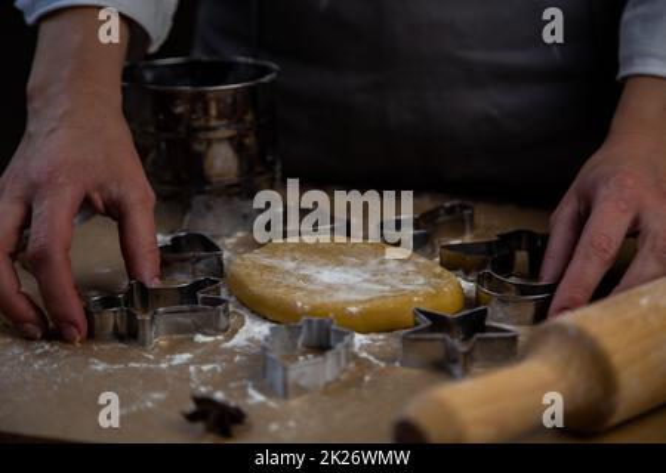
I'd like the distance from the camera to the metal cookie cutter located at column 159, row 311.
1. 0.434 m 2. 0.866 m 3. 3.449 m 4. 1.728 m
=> 2
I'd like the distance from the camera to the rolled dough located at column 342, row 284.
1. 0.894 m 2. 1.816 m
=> 1
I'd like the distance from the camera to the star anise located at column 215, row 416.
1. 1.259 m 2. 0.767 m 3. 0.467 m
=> 2
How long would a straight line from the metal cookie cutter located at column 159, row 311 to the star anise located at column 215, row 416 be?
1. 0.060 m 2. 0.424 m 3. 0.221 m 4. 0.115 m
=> 4
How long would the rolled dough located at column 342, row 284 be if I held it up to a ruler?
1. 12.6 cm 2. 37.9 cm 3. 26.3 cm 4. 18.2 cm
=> 1
